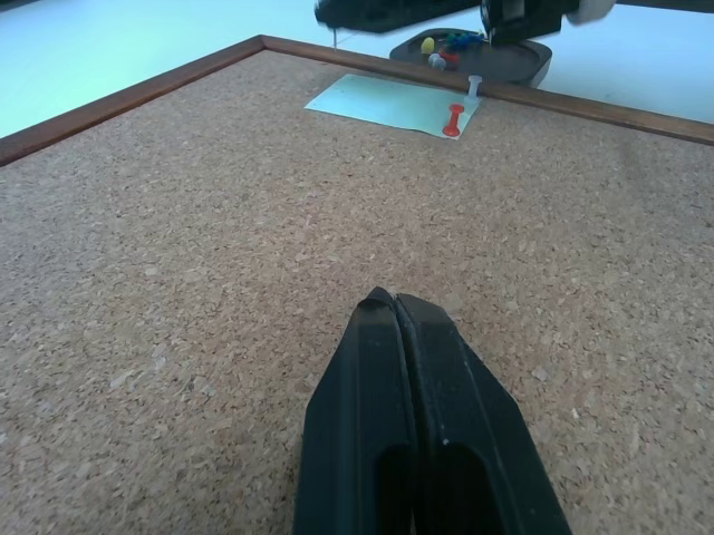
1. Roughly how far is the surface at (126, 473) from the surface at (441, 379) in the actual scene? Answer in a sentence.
The real-world distance between the surface at (126, 473) and the surface at (441, 379) is approximately 6.4cm.
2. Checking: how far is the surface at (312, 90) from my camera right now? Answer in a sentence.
Measured from the camera, the surface at (312, 90) is 22.3cm away.
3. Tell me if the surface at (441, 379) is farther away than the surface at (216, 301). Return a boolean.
False
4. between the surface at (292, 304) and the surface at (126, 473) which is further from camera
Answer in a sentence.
Of the surface at (292, 304) and the surface at (126, 473), the one with the larger depth is the surface at (292, 304).
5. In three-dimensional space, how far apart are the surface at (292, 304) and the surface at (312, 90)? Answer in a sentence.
The 3D distance between the surface at (292, 304) and the surface at (312, 90) comes to 14.6cm.
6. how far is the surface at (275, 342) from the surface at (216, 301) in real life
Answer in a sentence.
Measured point to point, the surface at (216, 301) and the surface at (275, 342) are 2.2cm apart.
